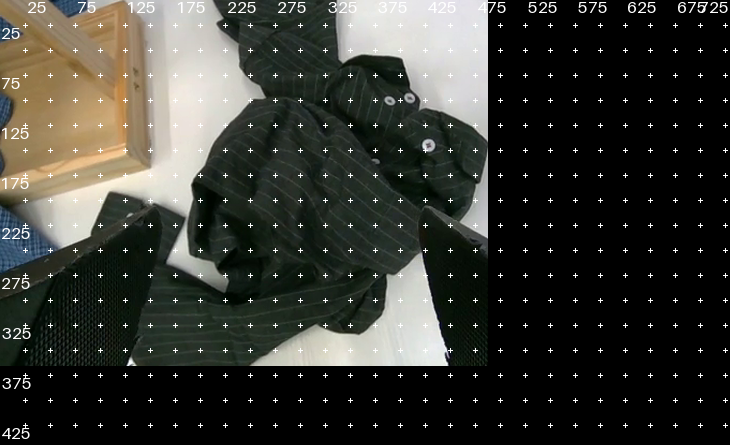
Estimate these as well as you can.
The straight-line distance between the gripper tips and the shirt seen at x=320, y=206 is 21 centimeters.
